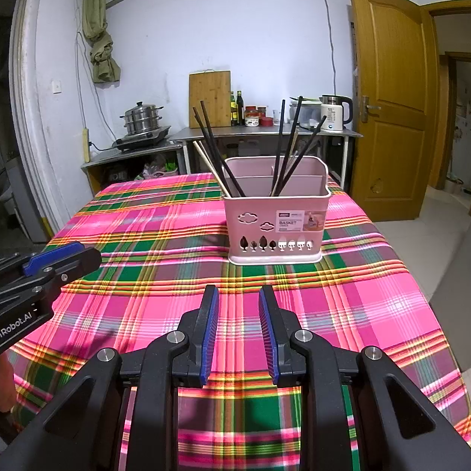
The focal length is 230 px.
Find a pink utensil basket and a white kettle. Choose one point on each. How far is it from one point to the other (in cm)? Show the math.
Pink utensil basket: at (280, 229), depth ≈ 32.1 cm
White kettle: at (335, 122), depth ≈ 119.3 cm
Offset across the image ≈ 86.1 cm
Depth offset = 119.3 - 32.1 = 87.2 cm
Total distance = sqrt(offset across the image^2 + depth offset^2) = sqrt(86.1^2 + 87.2^2) = 122.5 cm
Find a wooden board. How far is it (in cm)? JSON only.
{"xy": [210, 86], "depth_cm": 144.1}
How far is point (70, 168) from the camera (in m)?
1.18
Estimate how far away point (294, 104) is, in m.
1.41
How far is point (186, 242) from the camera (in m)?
0.41
